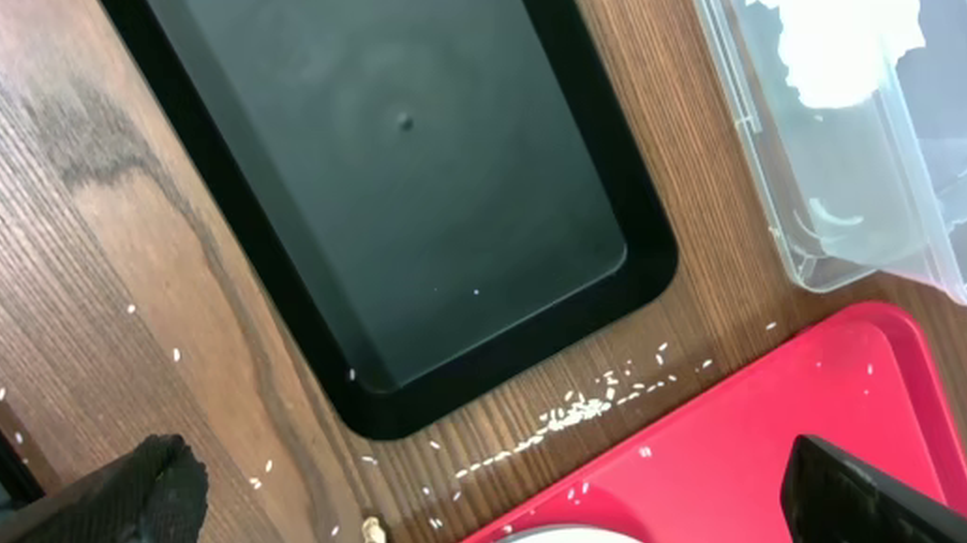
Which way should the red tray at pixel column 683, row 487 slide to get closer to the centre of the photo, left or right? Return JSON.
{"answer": "left"}

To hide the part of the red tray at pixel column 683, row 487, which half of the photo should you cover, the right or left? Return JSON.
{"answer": "right"}

